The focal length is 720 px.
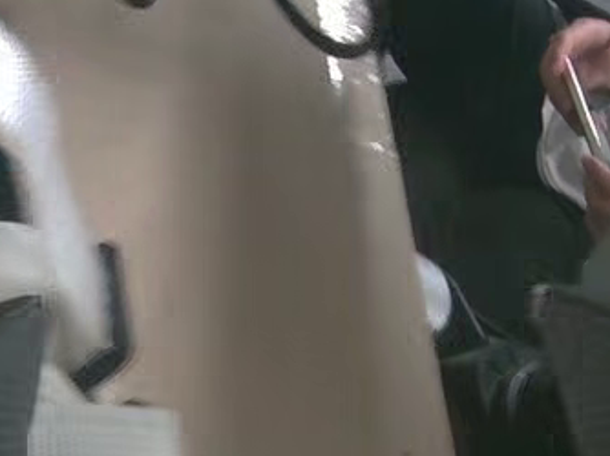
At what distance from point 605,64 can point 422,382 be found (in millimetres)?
619

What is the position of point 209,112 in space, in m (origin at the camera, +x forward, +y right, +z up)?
(0.271, -0.036, 0.043)

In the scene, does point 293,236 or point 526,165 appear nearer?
point 293,236

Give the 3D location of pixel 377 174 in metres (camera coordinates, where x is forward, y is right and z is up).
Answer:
(0.298, 0.028, 0.021)

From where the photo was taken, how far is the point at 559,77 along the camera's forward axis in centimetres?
73.0

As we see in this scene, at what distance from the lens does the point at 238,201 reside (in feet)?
0.831

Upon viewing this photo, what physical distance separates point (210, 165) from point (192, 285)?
0.052 m

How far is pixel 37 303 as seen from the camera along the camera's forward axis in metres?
0.092

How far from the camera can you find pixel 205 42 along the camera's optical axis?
29.0 cm

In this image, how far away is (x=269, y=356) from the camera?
222 mm

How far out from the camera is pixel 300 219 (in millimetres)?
263

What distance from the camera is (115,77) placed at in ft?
0.841

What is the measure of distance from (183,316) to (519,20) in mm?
772

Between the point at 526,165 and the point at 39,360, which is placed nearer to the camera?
the point at 39,360

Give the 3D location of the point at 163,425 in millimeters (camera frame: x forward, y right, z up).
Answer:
(109, -22, -31)

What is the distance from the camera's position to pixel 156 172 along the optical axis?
24.2 cm

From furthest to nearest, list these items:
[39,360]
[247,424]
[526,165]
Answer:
[526,165], [247,424], [39,360]

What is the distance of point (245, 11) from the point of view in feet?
1.033

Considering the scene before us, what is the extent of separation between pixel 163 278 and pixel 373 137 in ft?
0.415

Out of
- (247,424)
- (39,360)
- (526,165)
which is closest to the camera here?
(39,360)

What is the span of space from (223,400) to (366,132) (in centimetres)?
14.6

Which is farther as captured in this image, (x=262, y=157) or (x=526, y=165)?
(x=526, y=165)

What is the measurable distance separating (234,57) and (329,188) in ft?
0.221
